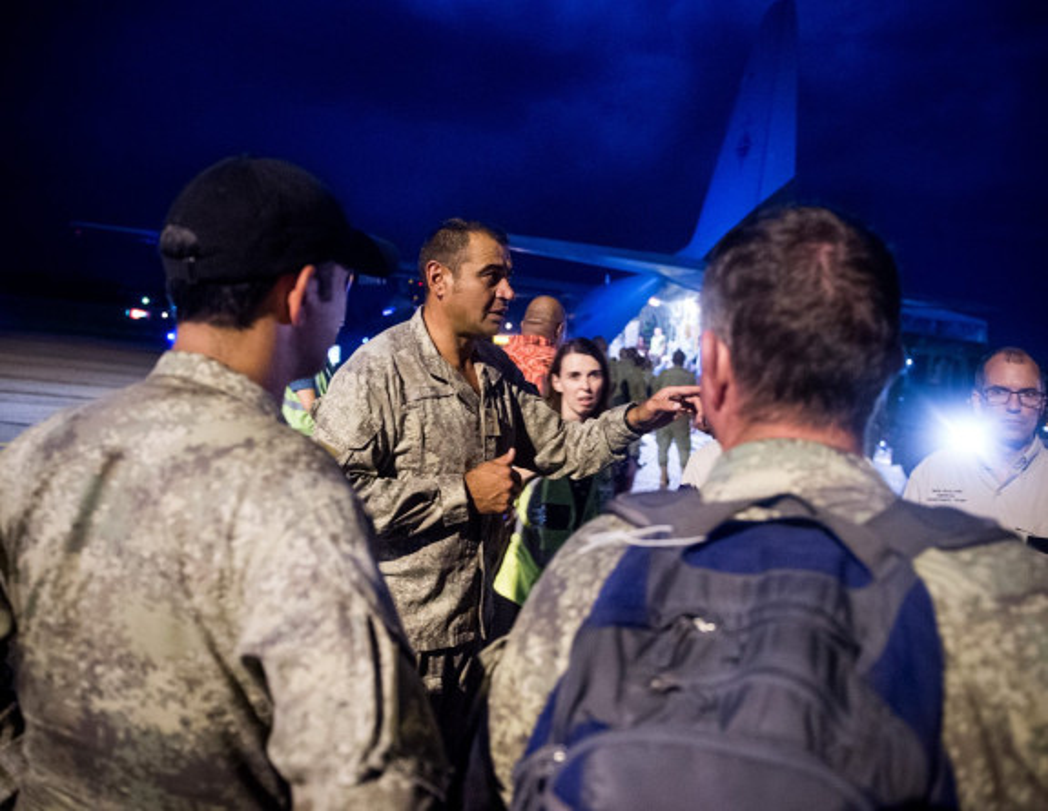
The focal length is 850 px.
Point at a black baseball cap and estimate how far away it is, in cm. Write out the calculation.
Position in the image: (263, 226)
Endpoints: (164, 221), (392, 245)
Span in the image = √((392 − 164)² + (245 − 221)²) = 229 px
True span ≈ 22.6 cm
Distance = focal length × true span / span in the image = 850 × 22.6 / 229 = 83.9 cm
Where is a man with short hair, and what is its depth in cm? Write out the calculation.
Position in the image: (456, 452)
Endpoints: (452, 755), (471, 223)
Span in the image = √((471 − 452)² + (755 − 223)²) = 532 px
True span ≈ 102.6 cm
Distance = focal length × true span / span in the image = 850 × 102.6 / 532 = 163.9 cm
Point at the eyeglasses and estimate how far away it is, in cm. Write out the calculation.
Position in the image: (1006, 396)
Endpoints: (981, 392), (1043, 400)
Span in the image = √((1043 − 981)² + (400 − 392)²) = 63 px
True span ≈ 14.7 cm
Distance = focal length × true span / span in the image = 850 × 14.7 / 63 = 198.3 cm
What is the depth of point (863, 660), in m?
0.59
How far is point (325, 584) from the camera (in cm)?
70.9
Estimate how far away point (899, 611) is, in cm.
61.4
